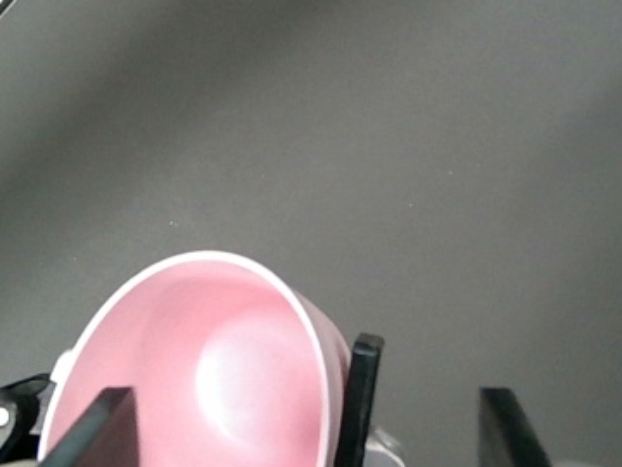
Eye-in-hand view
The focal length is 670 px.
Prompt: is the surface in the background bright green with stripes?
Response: no, it's plain grey

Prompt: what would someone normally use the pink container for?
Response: holding drinks

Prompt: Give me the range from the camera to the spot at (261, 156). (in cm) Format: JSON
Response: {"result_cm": 57.4}

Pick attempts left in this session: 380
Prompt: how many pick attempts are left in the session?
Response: There are 380 pick attempts left.

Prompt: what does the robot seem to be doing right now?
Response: It seems to be picking up or handling a cup with its gripper.

